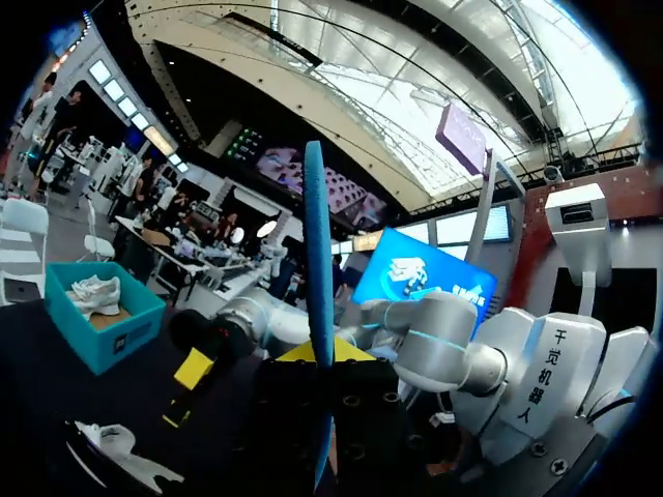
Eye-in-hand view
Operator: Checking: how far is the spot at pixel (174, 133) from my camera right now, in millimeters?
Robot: I'd say 4798 millimeters.
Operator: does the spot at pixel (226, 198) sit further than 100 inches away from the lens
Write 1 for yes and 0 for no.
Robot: 1
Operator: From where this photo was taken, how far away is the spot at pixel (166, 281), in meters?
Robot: The spot at pixel (166, 281) sits about 1.963 meters away.
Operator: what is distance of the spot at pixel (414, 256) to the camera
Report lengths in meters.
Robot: It's about 1.591 meters away.
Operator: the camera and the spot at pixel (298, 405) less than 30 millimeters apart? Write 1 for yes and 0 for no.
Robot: 0
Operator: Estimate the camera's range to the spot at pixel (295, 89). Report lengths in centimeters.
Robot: Somewhere near 424.4 centimeters.
